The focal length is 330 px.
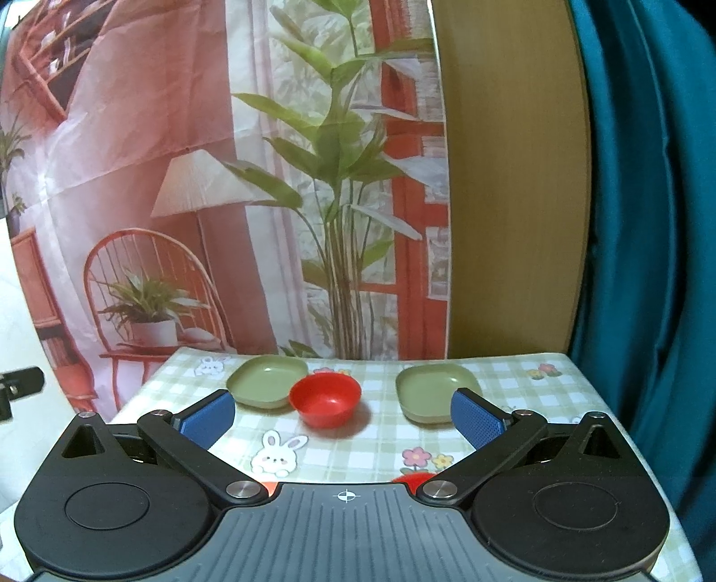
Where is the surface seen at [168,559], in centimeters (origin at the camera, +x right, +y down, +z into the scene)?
(-2.6, 3.7, 3.5)

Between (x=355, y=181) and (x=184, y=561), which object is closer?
(x=184, y=561)

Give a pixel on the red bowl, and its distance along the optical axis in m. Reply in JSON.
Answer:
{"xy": [325, 398], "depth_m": 0.571}

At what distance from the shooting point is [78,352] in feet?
2.644

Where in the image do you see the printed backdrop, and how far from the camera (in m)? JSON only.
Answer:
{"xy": [201, 179], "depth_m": 0.591}

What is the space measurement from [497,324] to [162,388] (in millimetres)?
746

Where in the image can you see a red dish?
[411,478]

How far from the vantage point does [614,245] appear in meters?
0.482

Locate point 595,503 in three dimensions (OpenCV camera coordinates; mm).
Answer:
(48, 36, 42)

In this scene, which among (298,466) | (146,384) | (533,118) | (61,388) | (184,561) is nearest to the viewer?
(184,561)

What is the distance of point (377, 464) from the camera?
0.449 m

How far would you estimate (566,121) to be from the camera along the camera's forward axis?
0.470 meters

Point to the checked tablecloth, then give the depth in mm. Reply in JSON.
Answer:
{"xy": [358, 443], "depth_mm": 492}

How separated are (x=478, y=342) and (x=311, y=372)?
37.4cm

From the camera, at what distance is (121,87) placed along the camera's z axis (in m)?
0.486

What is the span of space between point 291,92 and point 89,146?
19.75 inches

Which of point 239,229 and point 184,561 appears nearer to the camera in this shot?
point 184,561

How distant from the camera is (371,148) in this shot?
21.86 inches

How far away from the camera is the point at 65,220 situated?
2.033 ft

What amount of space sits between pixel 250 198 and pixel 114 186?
344 millimetres

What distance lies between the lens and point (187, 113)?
20.73 inches
